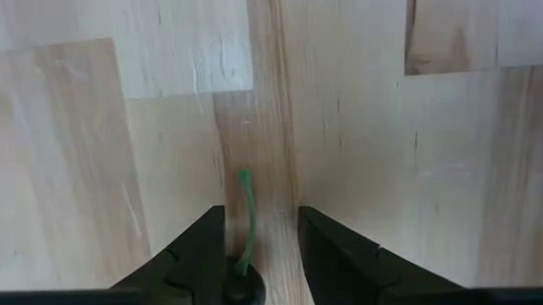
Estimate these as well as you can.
Input: Would the gripper have to move left or right to meet the cherry located at (238,298)?
Output: Left
Input: In the wrist cam view, is the cherry located at (238,298) up or down from where the gripper points, and by how much? Roughly is fine. Write numbers in words.
Output: Down: one inch
